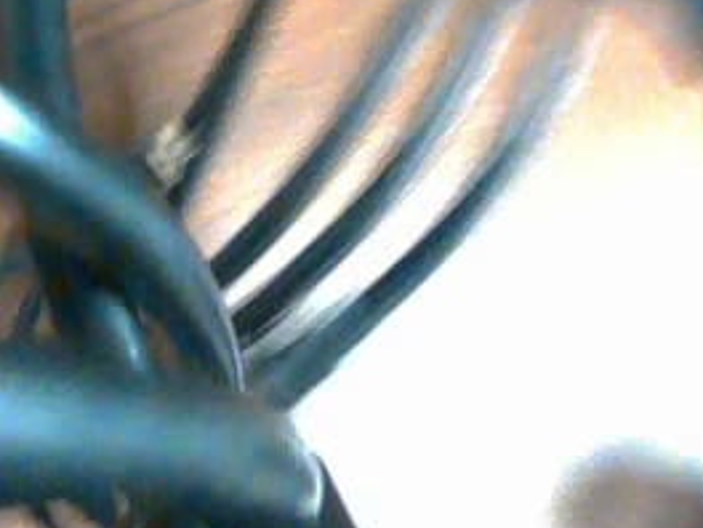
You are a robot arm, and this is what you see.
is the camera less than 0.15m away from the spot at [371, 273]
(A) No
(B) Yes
(A)
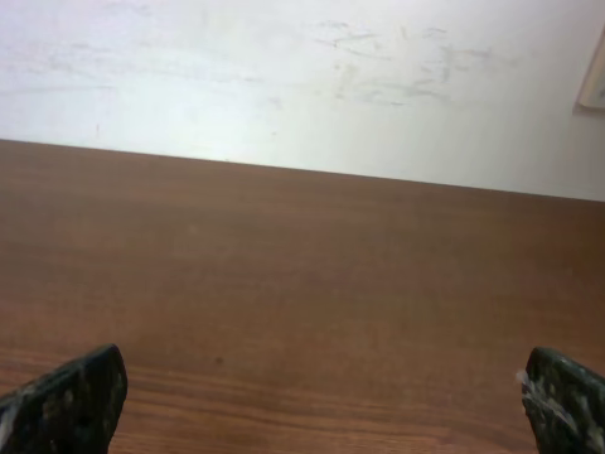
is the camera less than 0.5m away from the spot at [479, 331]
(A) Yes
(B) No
(A)
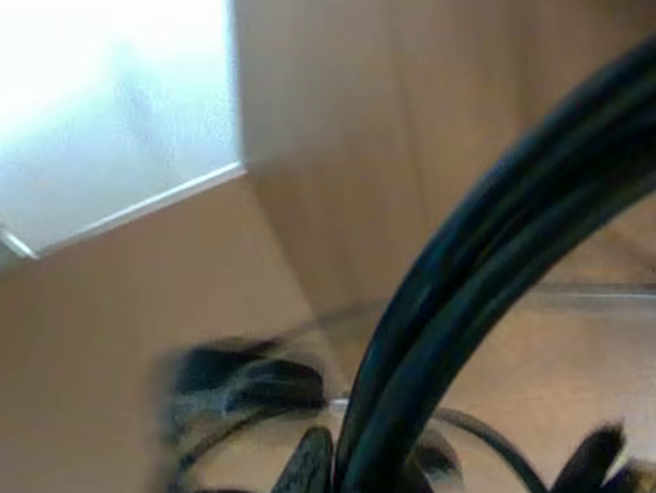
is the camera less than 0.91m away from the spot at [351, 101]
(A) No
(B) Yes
(B)
